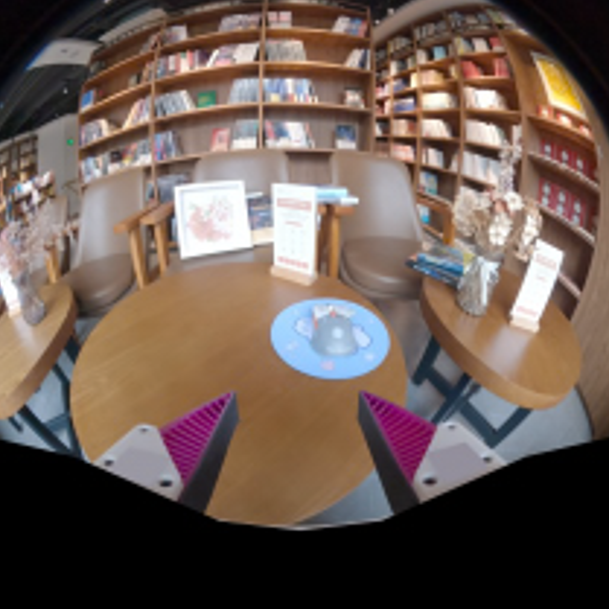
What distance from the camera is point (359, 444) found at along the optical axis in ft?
0.893

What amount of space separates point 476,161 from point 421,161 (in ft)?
3.174

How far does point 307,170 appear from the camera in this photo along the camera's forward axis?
198.0cm

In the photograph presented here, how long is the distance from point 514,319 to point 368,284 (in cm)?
50.5

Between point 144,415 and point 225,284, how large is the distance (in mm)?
355

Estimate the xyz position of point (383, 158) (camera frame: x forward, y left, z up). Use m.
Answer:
(1.081, -0.397, 0.724)

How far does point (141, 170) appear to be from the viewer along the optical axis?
90.8cm

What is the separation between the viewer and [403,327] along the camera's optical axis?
1.338m

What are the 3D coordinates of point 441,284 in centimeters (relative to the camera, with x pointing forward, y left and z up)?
(60.3, -36.1, 5.2)

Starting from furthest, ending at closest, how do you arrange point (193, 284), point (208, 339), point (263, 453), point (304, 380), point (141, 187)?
1. point (141, 187)
2. point (193, 284)
3. point (208, 339)
4. point (304, 380)
5. point (263, 453)

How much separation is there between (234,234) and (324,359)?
73.0 cm

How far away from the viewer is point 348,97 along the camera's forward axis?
149.0 cm

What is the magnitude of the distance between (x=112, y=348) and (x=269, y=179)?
0.930 m

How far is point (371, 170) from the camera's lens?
1.081 meters

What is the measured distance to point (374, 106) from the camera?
1474 millimetres

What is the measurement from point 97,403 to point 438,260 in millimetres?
817

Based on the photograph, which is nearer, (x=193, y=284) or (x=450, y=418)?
(x=193, y=284)

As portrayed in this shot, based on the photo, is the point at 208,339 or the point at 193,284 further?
the point at 193,284

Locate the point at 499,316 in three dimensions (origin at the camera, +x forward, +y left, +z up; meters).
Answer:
(0.492, -0.484, -0.032)

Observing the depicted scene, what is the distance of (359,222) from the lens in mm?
1125

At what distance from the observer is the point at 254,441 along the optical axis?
0.272m

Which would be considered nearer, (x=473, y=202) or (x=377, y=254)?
(x=473, y=202)

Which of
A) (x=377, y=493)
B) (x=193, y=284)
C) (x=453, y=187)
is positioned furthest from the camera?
(x=453, y=187)
